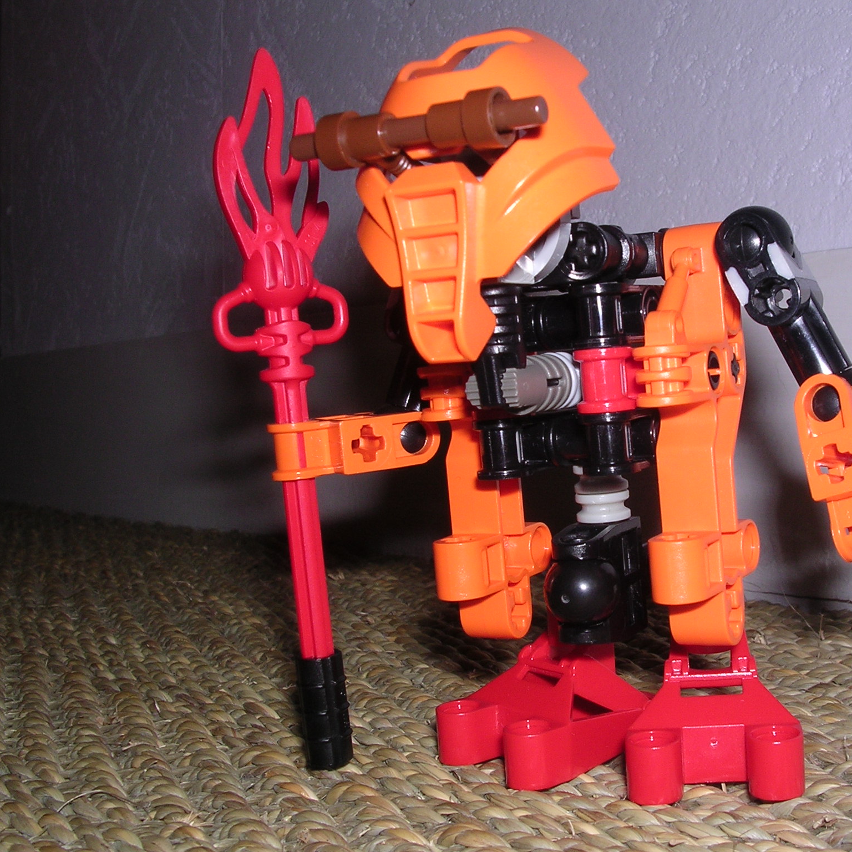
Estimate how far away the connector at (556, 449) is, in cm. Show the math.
Edges: (482, 446), (656, 441)
Real size ≈ 2.3 cm
Apparent size = √((656 − 482)² + (446 − 441)²) = 174 px
Focal length ≈ 1250 px
Distance = focal length × real size / apparent size = 1250 × 2.3 / 174 = 16.5 cm
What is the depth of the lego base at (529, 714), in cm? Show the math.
Edges: (455, 764), (611, 643)
Real size ≈ 2.9 cm
Apparent size = √((611 − 455)² + (764 − 643)²) = 197 px
Distance = focal length × real size / apparent size = 1250 × 2.9 / 197 = 18.4 cm
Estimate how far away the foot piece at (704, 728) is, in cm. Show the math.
Edges: (626, 735), (803, 734)
Real size ≈ 2.5 cm
Apparent size = √((803 − 626)² + (735 − 734)²) = 177 px
Distance = focal length × real size / apparent size = 1250 × 2.5 / 177 = 17.7 cm
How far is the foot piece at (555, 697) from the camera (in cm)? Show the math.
Edges: (446, 764), (612, 644)
Real size ≈ 3.0 cm
Apparent size = √((612 − 446)² + (764 − 644)²) = 205 px
Distance = focal length × real size / apparent size = 1250 × 3.0 / 205 = 18.3 cm
